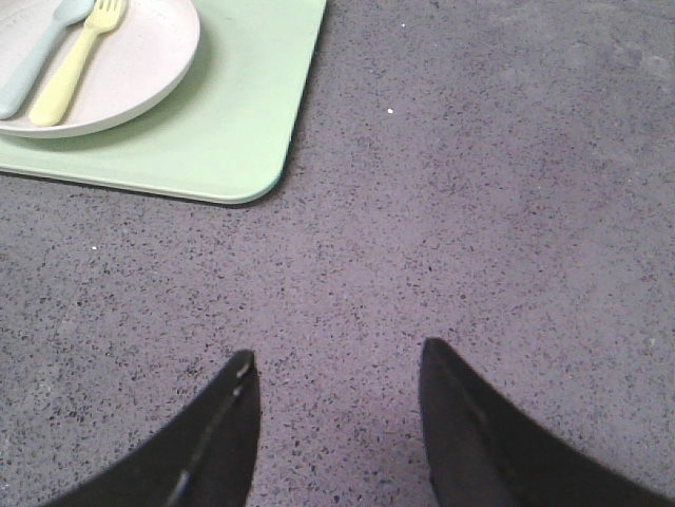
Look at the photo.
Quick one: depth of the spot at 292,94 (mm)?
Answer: 409 mm
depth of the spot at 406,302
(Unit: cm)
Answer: 32 cm
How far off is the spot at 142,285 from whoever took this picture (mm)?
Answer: 319 mm
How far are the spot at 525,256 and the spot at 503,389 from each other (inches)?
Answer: 4 in
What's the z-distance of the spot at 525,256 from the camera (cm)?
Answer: 34 cm
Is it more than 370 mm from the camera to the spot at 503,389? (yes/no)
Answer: no
